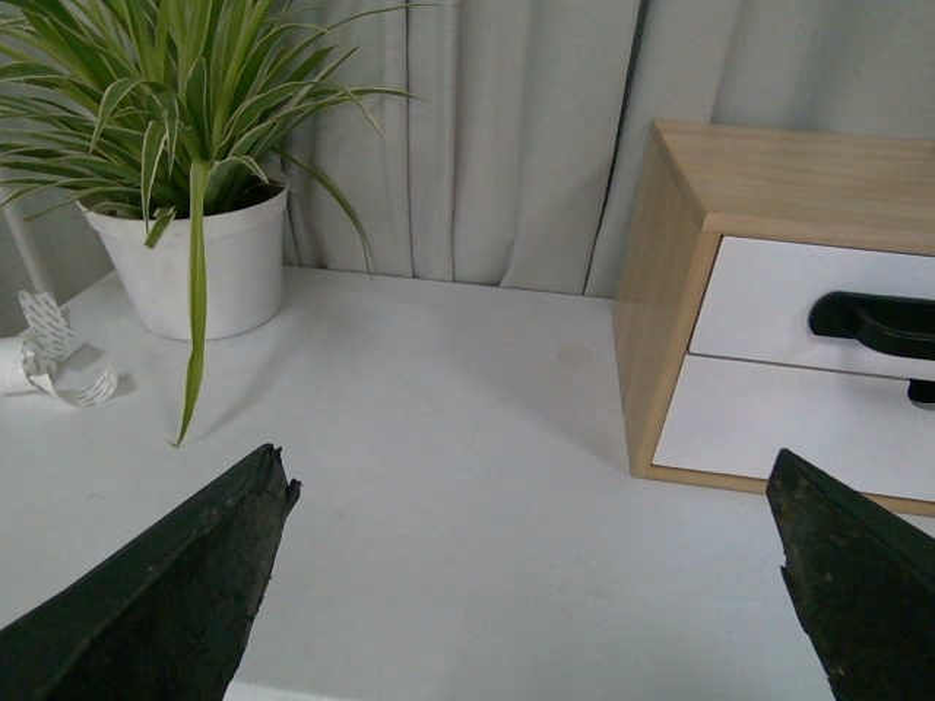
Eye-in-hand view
Sideways move to line up with the drawer @ (767, 300), please. I need it in centimetres.
Close to 17.8 centimeters right.
How far forward along the approach axis does the drawer @ (767, 300) sit relative to the gripper's fingertips, in centimetres?
25.1 centimeters along the approach axis.
